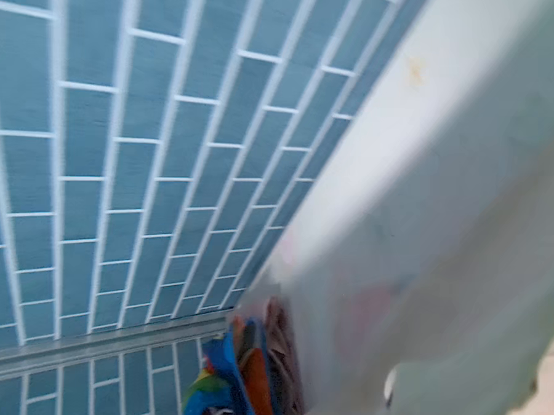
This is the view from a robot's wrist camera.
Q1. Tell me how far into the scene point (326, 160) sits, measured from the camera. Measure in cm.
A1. Approximately 50.4 cm.

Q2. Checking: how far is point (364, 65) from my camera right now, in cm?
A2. That's 41.7 cm.

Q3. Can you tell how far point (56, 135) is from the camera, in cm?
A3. About 46.5 cm.

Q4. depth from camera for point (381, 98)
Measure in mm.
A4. Depth: 390 mm.

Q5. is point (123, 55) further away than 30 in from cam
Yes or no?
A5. No

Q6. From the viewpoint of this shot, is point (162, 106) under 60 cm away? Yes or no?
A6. Yes

